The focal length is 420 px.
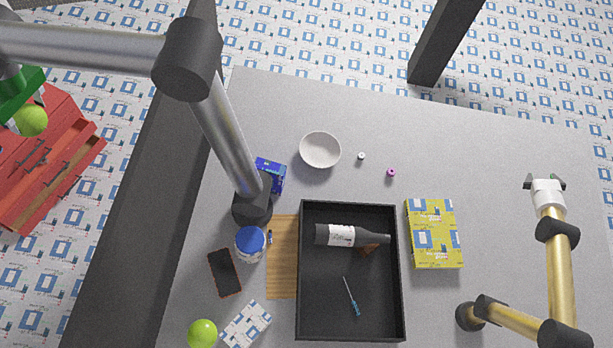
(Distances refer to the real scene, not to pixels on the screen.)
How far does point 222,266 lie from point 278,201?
0.27 meters

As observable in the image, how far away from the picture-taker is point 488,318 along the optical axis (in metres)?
1.13

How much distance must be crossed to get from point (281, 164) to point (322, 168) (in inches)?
8.80

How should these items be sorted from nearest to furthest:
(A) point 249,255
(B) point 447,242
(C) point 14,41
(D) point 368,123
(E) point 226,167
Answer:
(C) point 14,41, (E) point 226,167, (A) point 249,255, (B) point 447,242, (D) point 368,123

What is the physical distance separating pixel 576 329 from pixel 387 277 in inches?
22.13

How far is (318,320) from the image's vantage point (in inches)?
48.21

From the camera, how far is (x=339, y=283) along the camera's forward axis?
1.28m

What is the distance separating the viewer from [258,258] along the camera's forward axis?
1.26m

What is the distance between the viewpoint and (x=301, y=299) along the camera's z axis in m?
1.25

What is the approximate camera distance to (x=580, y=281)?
1.37m

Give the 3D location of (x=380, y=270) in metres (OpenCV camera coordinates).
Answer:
(0.230, 0.299, 1.309)

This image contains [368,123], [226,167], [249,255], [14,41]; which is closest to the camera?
[14,41]

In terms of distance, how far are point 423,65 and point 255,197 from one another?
6.302 feet

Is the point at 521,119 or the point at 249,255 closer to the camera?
the point at 249,255

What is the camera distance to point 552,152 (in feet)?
5.19

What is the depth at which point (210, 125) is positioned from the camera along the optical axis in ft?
2.79

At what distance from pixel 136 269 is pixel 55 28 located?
0.58m

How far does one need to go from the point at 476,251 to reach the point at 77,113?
1978 mm

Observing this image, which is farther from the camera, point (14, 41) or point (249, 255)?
point (249, 255)

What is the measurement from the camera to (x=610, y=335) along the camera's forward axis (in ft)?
4.27

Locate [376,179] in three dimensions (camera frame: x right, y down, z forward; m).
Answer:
(0.240, 0.018, 1.450)

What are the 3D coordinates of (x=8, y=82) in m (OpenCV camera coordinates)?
(-0.597, -0.183, 0.858)
